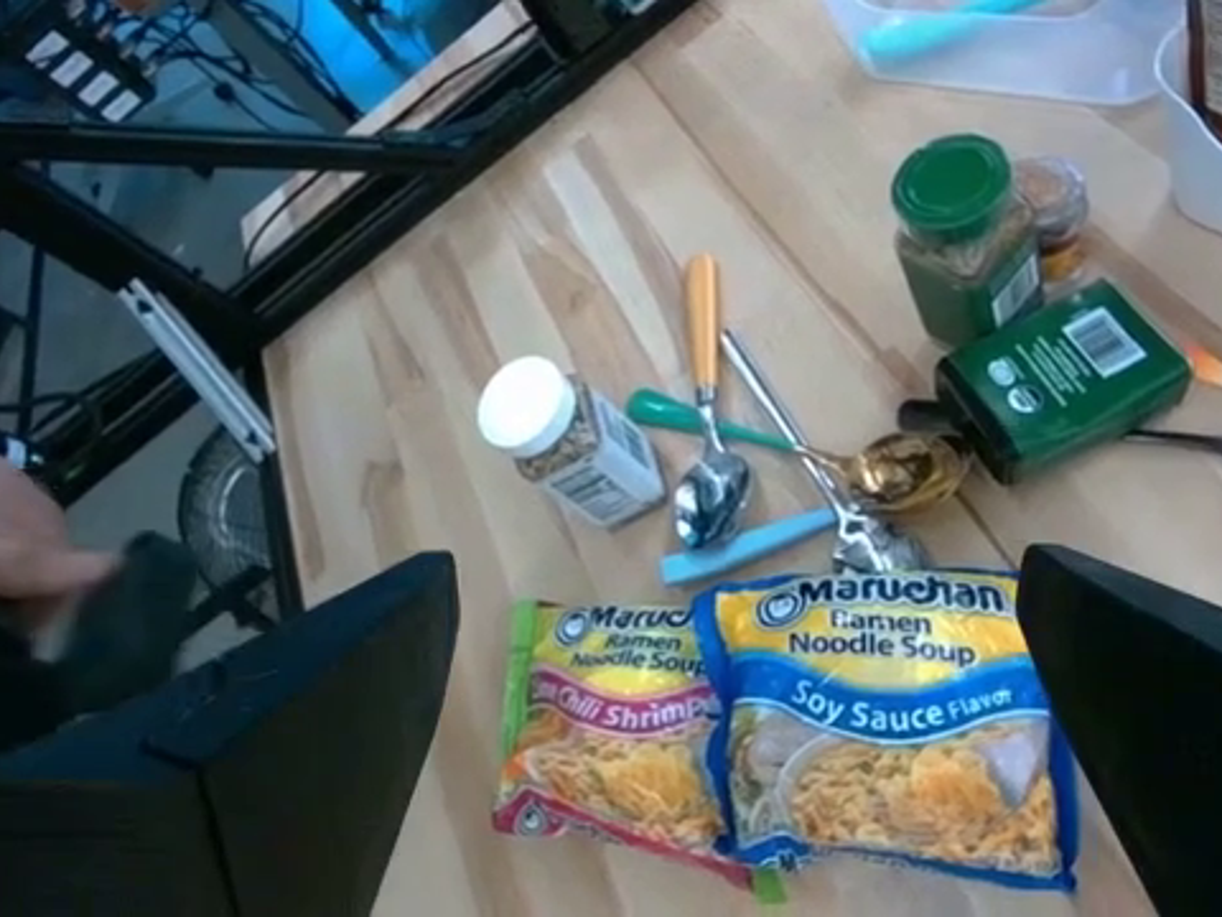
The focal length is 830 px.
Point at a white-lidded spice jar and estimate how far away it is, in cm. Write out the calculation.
Location: (546, 419)
Endpoints: (535, 480), (609, 406)
Apparent size = √((609 − 535)² + (480 − 406)²) = 105 px
Real size ≈ 4.9 cm
Distance from the camera = focal length × real size ÷ apparent size = 830 × 4.9 ÷ 105 = 38.7 cm
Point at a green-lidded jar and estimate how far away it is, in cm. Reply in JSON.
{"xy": [966, 240], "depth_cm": 31.3}
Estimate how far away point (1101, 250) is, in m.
0.390
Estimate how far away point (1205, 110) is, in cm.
33.9
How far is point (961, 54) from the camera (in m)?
0.475
